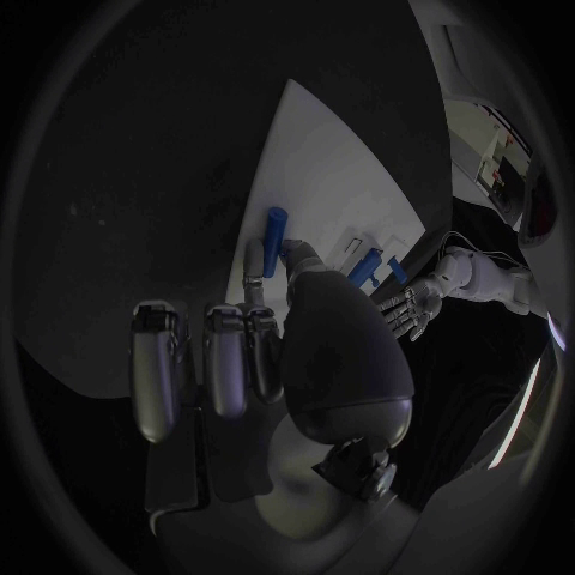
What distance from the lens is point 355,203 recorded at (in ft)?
0.47

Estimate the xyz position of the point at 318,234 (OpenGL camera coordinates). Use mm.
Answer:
(33, 41, -150)

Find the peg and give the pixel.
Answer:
[274,231]

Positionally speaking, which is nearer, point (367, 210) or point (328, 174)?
point (328, 174)

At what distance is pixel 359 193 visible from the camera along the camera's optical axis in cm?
13.6

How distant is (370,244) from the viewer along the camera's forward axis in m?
0.20

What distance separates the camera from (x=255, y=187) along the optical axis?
0.10 metres

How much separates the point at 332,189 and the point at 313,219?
2.7cm

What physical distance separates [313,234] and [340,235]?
0.04 meters

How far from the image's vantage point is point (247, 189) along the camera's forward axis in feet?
0.32

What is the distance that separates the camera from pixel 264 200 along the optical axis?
10.8cm

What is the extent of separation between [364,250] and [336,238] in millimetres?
65

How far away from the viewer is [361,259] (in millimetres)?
205

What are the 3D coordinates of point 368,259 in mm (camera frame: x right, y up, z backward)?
(107, 28, -188)

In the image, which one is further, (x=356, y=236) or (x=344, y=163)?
(x=356, y=236)

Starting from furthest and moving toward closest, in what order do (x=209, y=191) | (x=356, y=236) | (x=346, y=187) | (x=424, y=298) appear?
(x=424, y=298) → (x=356, y=236) → (x=346, y=187) → (x=209, y=191)

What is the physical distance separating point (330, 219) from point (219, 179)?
0.331 feet

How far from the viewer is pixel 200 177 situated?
0.267 feet
